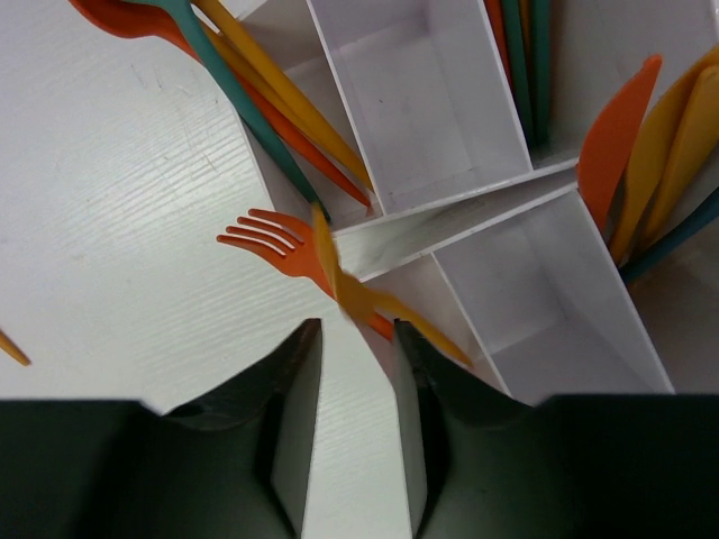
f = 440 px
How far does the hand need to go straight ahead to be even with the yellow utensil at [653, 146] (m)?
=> Approx. 0.020 m
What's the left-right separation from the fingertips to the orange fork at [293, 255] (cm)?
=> Left: 2.5 cm
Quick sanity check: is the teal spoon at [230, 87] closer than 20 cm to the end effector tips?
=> Yep
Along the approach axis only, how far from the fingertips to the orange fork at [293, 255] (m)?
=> Approx. 0.036 m
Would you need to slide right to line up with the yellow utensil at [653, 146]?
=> Yep
